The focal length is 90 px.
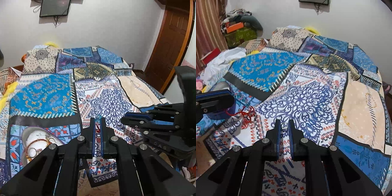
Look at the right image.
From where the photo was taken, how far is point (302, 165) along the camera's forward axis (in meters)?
0.098

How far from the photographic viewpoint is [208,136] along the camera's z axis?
97 millimetres

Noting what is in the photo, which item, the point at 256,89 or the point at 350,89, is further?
the point at 256,89

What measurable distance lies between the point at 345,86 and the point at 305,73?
11.6 cm

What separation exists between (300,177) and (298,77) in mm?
227

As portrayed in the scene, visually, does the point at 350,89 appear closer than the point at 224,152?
No

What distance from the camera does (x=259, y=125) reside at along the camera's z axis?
0.132m

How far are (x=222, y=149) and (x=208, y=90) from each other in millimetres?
337

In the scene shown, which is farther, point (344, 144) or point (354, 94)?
point (354, 94)

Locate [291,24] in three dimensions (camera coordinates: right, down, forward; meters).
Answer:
(0.003, -1.141, 1.126)

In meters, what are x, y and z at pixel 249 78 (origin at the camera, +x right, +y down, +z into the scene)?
(-0.134, -0.061, 0.256)

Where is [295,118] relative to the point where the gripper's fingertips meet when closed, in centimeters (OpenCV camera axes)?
(1.6, -0.7, 1.2)

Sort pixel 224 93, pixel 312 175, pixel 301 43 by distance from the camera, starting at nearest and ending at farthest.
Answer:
pixel 312 175 → pixel 224 93 → pixel 301 43

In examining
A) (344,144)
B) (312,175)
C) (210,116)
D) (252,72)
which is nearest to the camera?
(312,175)

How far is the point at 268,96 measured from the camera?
21.5 centimetres

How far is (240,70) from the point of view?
0.263 metres

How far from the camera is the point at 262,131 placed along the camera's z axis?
0.413ft

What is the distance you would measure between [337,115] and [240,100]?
22.1 cm

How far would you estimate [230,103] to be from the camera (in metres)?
0.094

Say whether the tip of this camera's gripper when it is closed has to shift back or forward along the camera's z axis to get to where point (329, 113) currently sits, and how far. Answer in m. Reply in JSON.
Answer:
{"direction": "forward", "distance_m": 0.030}

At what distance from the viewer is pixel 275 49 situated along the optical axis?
504mm

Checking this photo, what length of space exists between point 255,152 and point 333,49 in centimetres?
67.2

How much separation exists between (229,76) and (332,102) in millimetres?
303

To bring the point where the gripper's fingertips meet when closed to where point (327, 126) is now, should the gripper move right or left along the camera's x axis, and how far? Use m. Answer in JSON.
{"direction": "right", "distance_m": 0.069}

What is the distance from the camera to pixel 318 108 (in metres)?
0.155

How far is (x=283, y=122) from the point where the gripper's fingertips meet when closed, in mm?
9

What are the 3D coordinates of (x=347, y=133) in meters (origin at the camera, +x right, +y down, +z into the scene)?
(0.094, 0.059, 0.134)
